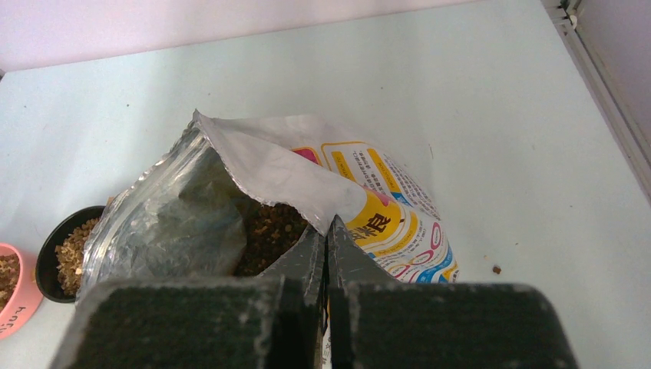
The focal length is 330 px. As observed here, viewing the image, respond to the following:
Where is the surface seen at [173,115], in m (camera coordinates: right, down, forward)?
(-0.277, -0.125, 0.586)

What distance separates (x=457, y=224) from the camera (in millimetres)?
426

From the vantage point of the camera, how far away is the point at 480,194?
44.1 cm

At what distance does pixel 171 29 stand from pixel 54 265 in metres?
0.465

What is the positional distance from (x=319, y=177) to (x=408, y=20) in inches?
22.33

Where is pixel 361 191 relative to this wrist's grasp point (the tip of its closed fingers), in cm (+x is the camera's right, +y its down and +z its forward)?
(1.7, -1.5, 1.0)

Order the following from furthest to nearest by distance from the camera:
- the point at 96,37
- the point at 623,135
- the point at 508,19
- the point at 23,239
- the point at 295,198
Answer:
1. the point at 96,37
2. the point at 508,19
3. the point at 23,239
4. the point at 623,135
5. the point at 295,198

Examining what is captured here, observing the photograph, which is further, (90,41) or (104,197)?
(90,41)

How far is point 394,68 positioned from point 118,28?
0.539 meters

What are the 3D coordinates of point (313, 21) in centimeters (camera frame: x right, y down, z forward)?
(-2.8, -31.7, 63.8)

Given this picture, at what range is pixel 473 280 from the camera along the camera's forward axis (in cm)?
39.2

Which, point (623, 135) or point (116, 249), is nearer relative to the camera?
point (116, 249)

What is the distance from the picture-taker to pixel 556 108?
0.484m

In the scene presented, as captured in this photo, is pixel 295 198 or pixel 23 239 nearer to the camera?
pixel 295 198

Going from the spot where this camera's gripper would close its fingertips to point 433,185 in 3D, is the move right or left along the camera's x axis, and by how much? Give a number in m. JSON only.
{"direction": "right", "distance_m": 0.145}

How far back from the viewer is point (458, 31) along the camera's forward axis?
58.1 cm

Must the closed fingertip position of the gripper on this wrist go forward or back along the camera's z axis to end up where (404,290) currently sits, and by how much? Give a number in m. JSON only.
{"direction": "back", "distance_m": 0.115}

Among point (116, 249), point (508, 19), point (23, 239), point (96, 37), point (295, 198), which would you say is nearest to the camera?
point (295, 198)

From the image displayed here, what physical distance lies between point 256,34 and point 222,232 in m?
0.507

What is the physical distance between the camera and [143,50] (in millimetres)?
683

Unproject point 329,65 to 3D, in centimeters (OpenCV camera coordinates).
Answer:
(0.3, -21.3, 58.7)

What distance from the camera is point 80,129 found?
1.988ft

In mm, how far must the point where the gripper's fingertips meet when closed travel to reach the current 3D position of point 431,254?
80

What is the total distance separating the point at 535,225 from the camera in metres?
0.412

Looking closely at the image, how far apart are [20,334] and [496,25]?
0.866 m

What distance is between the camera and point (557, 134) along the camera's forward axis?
464 millimetres

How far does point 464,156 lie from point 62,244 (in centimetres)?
57.4
